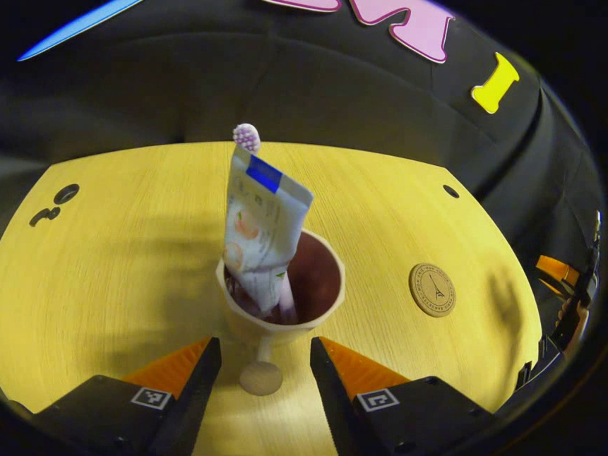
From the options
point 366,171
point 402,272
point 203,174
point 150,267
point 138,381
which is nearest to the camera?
point 138,381

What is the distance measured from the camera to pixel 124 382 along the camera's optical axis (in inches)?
2.02

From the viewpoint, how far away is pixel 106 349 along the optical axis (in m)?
0.117

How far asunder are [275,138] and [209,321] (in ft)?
1.139

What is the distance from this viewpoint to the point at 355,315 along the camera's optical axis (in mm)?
217

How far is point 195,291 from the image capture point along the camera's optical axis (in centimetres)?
19.0

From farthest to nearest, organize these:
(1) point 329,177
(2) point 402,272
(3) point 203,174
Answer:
(1) point 329,177, (3) point 203,174, (2) point 402,272

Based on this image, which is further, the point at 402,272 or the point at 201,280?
the point at 402,272

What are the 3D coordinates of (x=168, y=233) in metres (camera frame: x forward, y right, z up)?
(0.225, -0.154, -0.005)

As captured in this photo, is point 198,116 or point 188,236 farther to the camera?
point 198,116

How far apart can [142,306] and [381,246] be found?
295mm

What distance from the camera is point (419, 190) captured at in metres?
0.438

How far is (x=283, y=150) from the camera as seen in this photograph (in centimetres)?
39.9

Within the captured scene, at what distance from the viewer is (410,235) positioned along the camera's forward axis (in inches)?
12.94

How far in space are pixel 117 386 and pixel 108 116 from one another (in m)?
0.395

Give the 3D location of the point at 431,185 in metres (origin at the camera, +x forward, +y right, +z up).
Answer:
(0.477, 0.310, 0.120)

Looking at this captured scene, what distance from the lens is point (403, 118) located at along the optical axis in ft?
1.209

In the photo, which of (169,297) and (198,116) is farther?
(198,116)

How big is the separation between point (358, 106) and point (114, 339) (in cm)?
49.2

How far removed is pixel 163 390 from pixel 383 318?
223 millimetres

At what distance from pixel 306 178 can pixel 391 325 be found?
0.270 m

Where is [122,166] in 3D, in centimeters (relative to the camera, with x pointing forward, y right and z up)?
(28.1, -30.1, 12.8)

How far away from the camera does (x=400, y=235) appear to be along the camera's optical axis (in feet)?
1.056
